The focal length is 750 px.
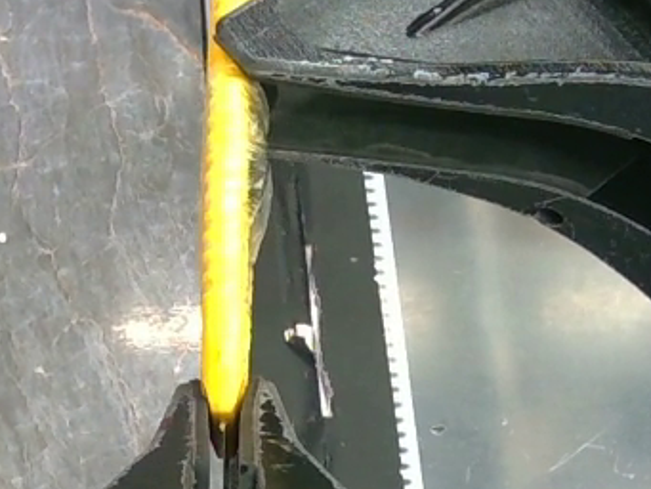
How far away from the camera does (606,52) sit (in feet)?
0.50

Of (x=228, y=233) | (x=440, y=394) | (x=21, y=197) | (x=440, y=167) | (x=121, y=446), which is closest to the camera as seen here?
(x=228, y=233)

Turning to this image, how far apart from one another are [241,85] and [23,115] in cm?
44.5

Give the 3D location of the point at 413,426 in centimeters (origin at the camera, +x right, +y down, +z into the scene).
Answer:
(6.2, 13.0, 53.7)

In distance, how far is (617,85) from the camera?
0.14m

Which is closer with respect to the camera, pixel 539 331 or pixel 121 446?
pixel 121 446

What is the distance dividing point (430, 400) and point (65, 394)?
0.26 meters

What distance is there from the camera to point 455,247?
0.59 meters

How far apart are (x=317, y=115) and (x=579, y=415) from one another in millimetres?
478

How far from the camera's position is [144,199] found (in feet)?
1.77

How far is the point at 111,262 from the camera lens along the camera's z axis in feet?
1.70

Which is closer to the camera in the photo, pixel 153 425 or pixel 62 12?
pixel 153 425

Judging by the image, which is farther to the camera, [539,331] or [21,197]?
[539,331]

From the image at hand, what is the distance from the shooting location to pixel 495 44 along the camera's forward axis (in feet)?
0.49

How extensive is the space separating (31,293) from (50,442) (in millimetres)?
103

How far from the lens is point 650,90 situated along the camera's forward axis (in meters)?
0.14

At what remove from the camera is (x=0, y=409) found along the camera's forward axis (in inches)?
18.41

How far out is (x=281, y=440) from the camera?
0.11 metres

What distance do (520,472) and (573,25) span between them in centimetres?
45.4

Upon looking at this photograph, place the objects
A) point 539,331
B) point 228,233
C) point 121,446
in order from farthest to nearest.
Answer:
point 539,331, point 121,446, point 228,233

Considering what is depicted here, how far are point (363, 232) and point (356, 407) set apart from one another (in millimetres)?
132

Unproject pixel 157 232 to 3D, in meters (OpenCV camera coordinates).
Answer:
(-0.122, -0.009, 0.535)

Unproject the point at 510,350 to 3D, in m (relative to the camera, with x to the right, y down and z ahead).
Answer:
(0.138, 0.080, 0.576)
